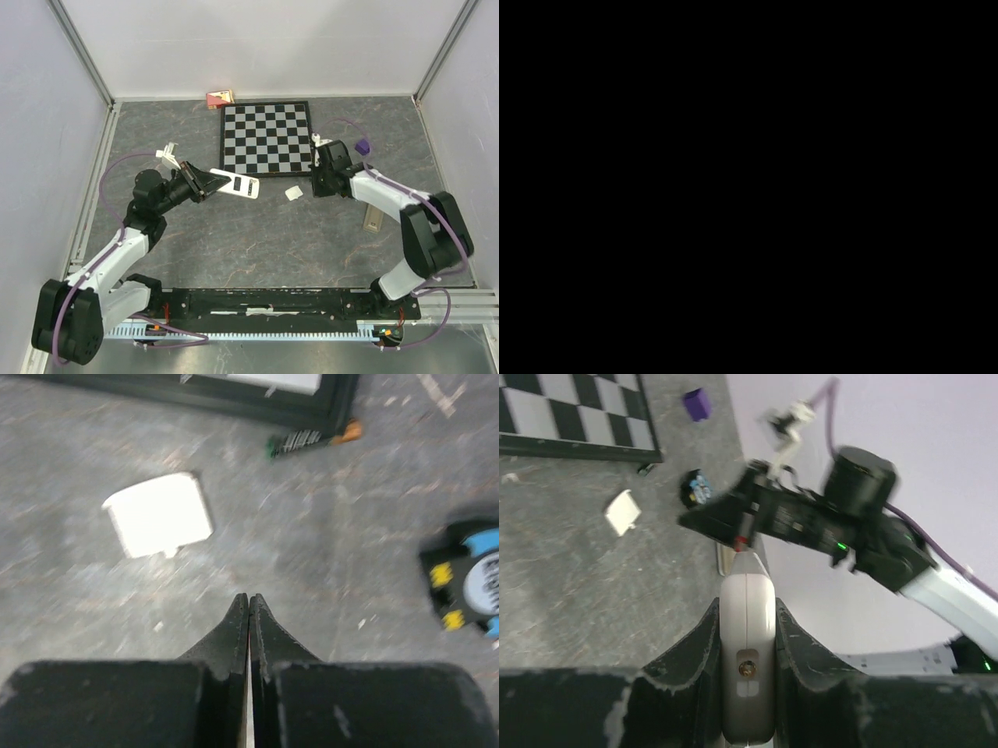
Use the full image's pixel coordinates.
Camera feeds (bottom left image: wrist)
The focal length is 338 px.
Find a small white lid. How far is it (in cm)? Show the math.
Location: (159, 514)
Opposite edges: (144, 481), (175, 554)
Span in the image = sqrt((175 - 144)**2 + (554 - 481)**2) = 79 px
Real span ~ 4.2 cm
Distance = focal length * real span / span in the image = 338 * 4.2 / 79 = 18.0 cm
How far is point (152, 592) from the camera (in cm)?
19.6
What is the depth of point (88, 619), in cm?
20.7
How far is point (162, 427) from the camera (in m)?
0.166
